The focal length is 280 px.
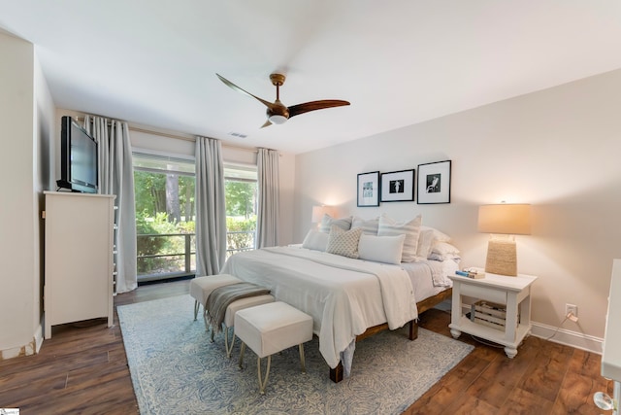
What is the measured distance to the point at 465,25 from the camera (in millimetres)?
1919

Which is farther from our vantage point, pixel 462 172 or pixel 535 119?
pixel 462 172

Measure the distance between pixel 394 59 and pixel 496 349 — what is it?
2.73 m

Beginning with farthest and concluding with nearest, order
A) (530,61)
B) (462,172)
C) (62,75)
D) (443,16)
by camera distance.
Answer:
(462,172), (62,75), (530,61), (443,16)

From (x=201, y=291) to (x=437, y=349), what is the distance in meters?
2.28

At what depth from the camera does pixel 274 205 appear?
5.76 m

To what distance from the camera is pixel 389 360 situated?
2.33 meters

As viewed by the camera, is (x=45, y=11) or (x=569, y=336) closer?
(x=45, y=11)

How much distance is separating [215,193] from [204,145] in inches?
33.9

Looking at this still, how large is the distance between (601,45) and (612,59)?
35 centimetres

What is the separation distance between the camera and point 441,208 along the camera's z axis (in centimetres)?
364

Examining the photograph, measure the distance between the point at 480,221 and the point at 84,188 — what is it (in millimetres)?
4265

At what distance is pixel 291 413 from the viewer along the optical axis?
67.7 inches

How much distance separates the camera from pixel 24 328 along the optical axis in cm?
229

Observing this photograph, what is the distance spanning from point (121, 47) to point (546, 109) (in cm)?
396

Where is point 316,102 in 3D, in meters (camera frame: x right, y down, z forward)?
(0.06, -0.97, 2.56)

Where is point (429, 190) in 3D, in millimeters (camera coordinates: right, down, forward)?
(1604, -223, 3748)

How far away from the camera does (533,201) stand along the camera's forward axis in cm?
287

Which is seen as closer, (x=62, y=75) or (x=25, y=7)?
(x=25, y=7)

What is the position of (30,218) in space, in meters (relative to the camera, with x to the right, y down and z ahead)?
(-2.32, 0.09, 2.30)

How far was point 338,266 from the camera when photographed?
2723mm

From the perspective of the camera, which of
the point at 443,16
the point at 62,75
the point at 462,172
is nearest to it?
the point at 443,16

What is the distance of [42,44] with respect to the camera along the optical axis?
2250 millimetres
